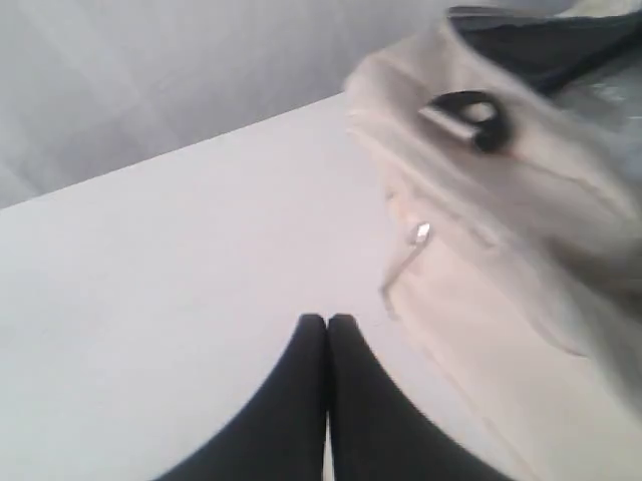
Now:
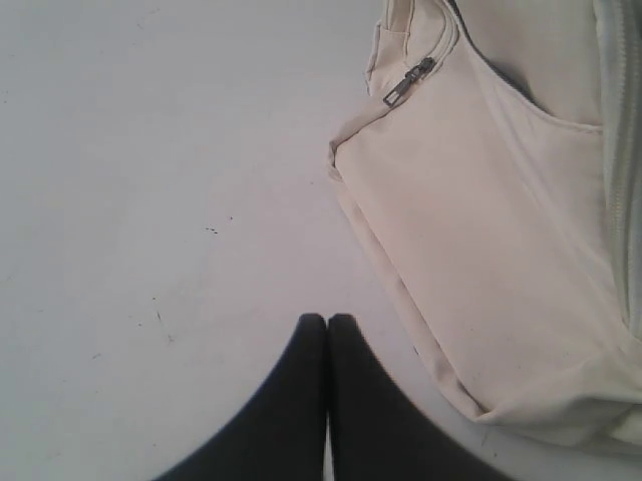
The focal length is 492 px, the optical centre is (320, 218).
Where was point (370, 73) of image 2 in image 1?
[391, 199]
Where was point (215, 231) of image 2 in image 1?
hidden
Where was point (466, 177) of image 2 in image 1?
[505, 320]
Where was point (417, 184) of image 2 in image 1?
[467, 326]
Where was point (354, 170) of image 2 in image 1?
[409, 315]
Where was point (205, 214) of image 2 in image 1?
hidden
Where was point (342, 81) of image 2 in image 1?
[370, 205]
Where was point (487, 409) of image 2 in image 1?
out of view
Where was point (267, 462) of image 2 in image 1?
on the gripper
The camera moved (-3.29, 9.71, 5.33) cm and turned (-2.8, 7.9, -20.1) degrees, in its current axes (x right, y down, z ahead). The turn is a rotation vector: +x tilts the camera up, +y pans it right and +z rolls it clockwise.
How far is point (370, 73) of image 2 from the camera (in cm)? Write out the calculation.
Same point in image 1: (391, 199)
Lens distortion: small
Without the rotation = (391, 199) rotated by (2.8, -7.9, 20.1) degrees = (330, 189)
Parallax in y = 189 − 73 = 116 px
Pixels from centre = 189 − 218 = -29 px
Depth = (focal length × move down − pixels from centre × move ahead) / parallax = (492 × 9.71 − (-29) × 5.33) / 116 = (4777.32 − (-154.57)) / 116 = 4931.89 / 116 = 42.5 cm
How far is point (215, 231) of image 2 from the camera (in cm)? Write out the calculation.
Same point in image 1: hidden, so can't triangulate
Depth by eye ≈ 31.5 cm
